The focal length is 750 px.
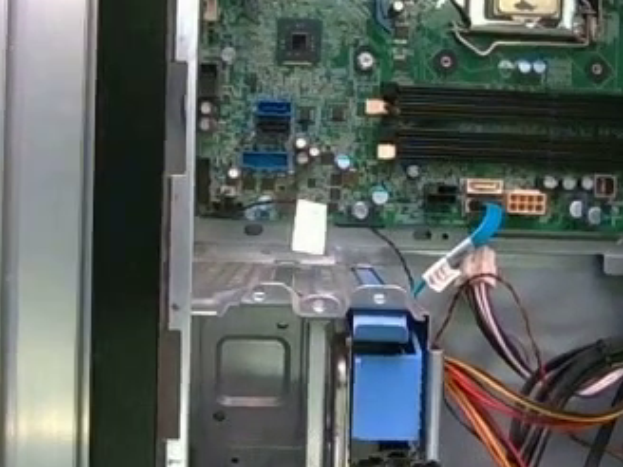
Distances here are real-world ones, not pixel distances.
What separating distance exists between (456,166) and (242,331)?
137 millimetres

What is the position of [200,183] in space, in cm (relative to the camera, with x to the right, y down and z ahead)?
(-5.3, -2.4, 36.4)

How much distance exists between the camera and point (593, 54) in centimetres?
36.6

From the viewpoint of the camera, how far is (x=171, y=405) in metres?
0.219

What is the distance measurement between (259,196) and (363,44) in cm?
9.0

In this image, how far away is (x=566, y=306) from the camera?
385mm

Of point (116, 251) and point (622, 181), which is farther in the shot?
point (622, 181)

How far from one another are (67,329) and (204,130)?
0.126m

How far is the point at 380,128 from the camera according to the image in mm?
362

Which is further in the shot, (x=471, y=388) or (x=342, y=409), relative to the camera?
(x=471, y=388)

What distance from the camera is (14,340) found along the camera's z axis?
0.391 m

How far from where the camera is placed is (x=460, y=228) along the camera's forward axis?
1.249 feet

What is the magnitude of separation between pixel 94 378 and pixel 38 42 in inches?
9.04

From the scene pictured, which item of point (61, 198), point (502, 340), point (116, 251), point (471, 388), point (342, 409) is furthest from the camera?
point (61, 198)

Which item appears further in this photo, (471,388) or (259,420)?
(259,420)

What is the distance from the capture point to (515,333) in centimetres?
38.4

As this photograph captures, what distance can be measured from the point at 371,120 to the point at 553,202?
99 millimetres

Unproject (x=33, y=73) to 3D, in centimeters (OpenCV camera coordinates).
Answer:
(-14.0, -8.1, 38.2)

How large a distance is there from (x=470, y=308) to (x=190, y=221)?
0.658ft

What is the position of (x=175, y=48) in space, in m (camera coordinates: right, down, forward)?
(-0.039, -0.053, 0.214)

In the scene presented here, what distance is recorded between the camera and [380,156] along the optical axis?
1.138 feet

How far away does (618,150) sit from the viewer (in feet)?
1.193

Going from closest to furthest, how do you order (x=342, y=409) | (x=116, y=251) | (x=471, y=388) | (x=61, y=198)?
(x=116, y=251), (x=342, y=409), (x=471, y=388), (x=61, y=198)
